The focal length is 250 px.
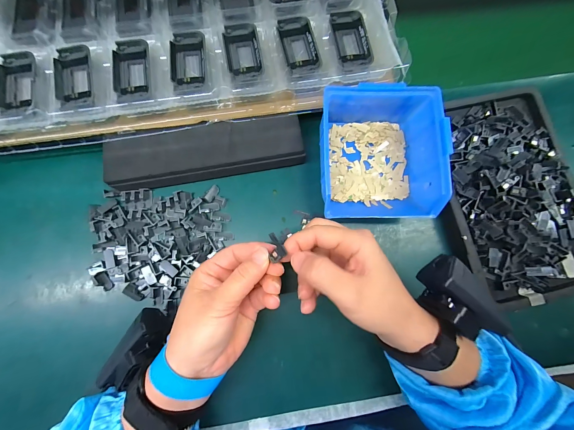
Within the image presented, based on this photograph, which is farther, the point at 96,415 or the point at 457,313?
the point at 96,415

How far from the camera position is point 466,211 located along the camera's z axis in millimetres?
283

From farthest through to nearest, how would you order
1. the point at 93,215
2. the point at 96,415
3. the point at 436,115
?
the point at 93,215, the point at 436,115, the point at 96,415

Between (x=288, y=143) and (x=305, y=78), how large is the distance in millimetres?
69

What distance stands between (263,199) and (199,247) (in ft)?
0.305

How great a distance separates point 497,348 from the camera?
0.207 metres

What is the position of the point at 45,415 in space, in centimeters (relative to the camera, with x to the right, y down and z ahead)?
(-25.3, 21.1, 25.9)

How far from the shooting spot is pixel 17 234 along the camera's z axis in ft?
0.935

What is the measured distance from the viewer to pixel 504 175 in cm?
27.9

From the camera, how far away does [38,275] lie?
280 millimetres

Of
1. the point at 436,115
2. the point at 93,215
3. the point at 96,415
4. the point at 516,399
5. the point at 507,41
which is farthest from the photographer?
the point at 507,41

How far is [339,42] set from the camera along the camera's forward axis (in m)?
0.274

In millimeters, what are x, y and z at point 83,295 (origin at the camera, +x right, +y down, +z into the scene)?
(-229, 90, 277)

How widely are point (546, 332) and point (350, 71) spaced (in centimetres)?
35.7

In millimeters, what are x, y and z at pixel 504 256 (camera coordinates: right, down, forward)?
(238, 46, 270)

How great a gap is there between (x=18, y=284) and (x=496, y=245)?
53.8 centimetres

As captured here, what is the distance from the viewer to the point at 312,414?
260 mm

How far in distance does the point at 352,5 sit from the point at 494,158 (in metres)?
0.241

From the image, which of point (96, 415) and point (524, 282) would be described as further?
point (524, 282)

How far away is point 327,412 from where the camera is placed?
260 mm

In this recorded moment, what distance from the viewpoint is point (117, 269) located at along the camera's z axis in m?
0.273

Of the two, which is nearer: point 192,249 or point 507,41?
point 192,249

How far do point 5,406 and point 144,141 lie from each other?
31.6 centimetres
